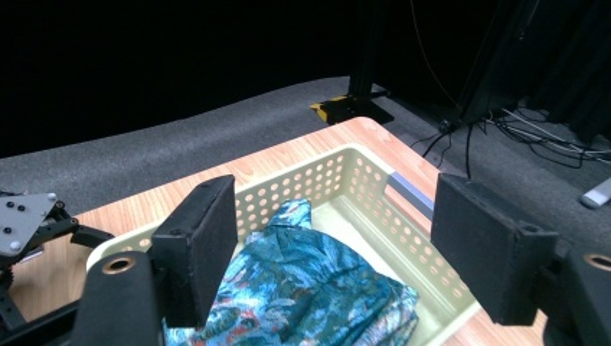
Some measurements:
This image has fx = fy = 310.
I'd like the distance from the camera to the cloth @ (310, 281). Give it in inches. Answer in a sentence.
Seen from the camera, the cloth @ (310, 281) lies at a depth of 10.7 inches.
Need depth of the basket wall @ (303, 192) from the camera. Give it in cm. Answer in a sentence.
The camera is separated from the basket wall @ (303, 192) by 37.0 centimetres.
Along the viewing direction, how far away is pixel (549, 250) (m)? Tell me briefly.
The camera sees pixel (549, 250) at a depth of 0.065 metres.
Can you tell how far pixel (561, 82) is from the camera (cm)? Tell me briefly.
Looking through the camera, pixel (561, 82) is about 173.6 centimetres away.
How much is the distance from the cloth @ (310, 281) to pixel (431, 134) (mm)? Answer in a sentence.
In the real scene, the cloth @ (310, 281) and pixel (431, 134) are separated by 1586 millimetres, point to point.
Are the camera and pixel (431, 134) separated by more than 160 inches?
no
